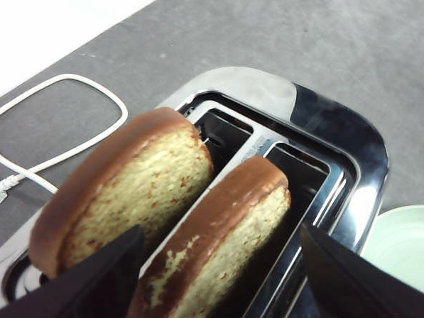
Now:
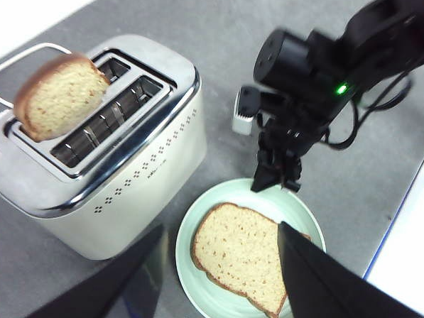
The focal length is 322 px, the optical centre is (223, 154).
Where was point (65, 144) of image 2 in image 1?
hidden
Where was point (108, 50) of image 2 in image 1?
[202, 94]
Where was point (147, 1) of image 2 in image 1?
[196, 18]
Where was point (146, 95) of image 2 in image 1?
hidden
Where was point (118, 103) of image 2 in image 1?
hidden
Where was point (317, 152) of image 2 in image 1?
out of view
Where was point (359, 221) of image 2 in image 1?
out of view
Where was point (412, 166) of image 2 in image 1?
out of view
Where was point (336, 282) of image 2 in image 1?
on the gripper
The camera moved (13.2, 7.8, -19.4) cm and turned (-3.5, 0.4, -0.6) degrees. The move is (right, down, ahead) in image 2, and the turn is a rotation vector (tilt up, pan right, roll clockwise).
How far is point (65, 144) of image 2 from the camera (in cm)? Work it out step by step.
Same point in image 1: hidden, so can't triangulate
Estimated depth ≈ 35.3 cm
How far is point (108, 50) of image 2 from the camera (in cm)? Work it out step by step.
Same point in image 1: (202, 94)
Lens distortion: small
Without the rotation = (202, 94) rotated by (3.5, -0.4, 0.6) degrees = (200, 73)
Shift in x = 200 - 108 = 92 px
Pixels from centre = 200 - 223 = -23 px
Depth = (focal length · move right - pixels from centre · move ahead) / shift = (322 · 13.2 - (-23) · (-19.4)) / 92 = (4250.4 - 446.2) / 92 = 3804.2 / 92 = 41.4 cm
